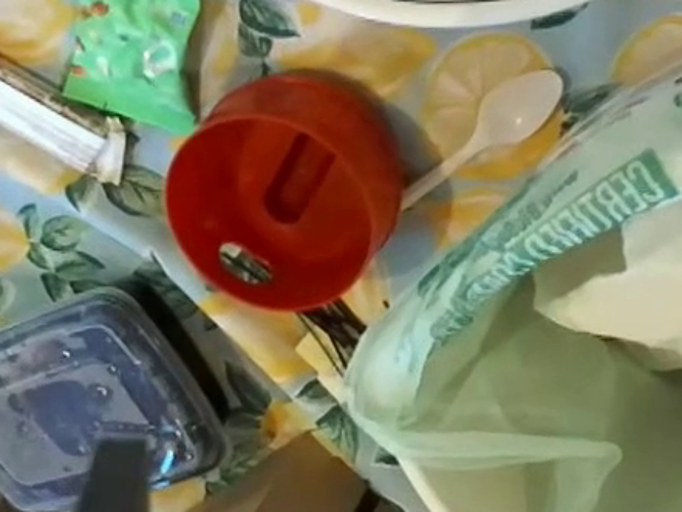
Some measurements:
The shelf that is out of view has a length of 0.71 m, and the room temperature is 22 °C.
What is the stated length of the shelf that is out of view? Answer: The stated length of the shelf is 0.71 m.
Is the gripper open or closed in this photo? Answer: It cannot be clearly determined
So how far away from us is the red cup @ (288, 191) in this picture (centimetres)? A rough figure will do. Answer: The red cup @ (288, 191) sits about 68 cm away.
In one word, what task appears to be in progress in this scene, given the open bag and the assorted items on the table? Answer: Cleaning
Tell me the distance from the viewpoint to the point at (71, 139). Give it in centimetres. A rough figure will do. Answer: Somewhere near 70 cm.
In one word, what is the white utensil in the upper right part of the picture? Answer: Spoon
